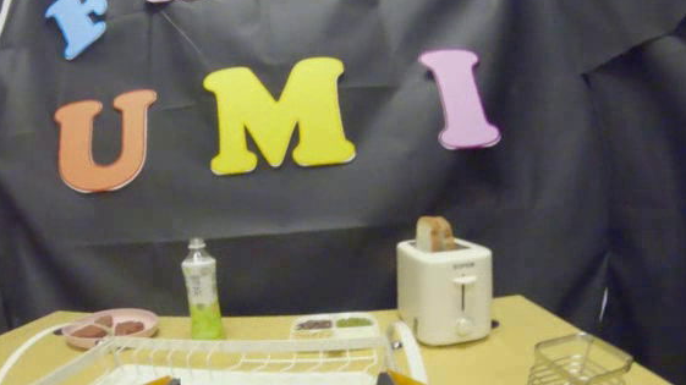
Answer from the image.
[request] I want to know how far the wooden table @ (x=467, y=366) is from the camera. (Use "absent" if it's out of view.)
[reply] 462mm
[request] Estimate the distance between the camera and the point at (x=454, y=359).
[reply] 488mm
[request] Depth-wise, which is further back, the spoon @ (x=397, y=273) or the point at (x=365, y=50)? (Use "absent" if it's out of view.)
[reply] absent
